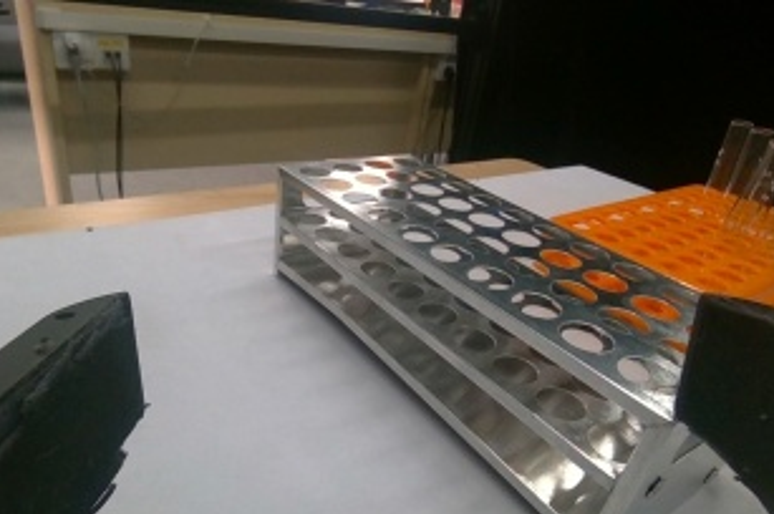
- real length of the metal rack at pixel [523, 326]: 246 millimetres
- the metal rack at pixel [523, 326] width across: 112 millimetres
